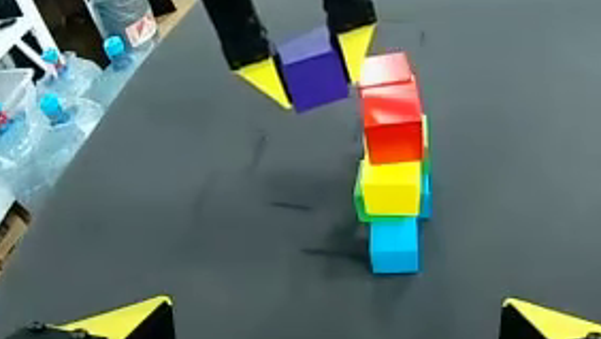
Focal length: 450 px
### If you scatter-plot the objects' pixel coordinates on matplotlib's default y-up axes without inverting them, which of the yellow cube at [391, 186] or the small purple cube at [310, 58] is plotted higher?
the yellow cube

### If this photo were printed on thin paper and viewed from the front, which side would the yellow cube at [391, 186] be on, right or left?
right

